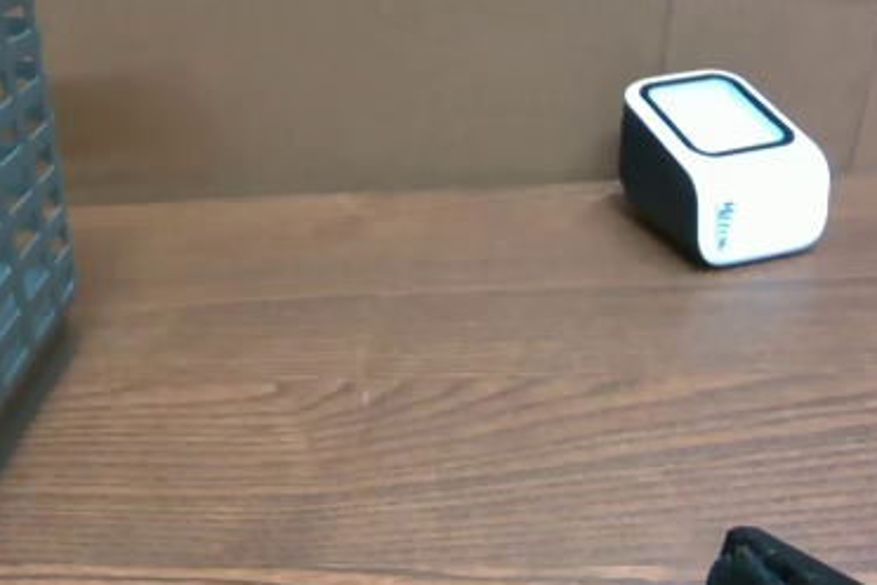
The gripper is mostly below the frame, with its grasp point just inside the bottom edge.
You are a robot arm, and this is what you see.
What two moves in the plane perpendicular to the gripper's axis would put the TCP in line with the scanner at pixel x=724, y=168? Right by 22.6 cm, down by 6.2 cm.
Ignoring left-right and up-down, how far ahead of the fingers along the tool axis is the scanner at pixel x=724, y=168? About 36.5 cm.
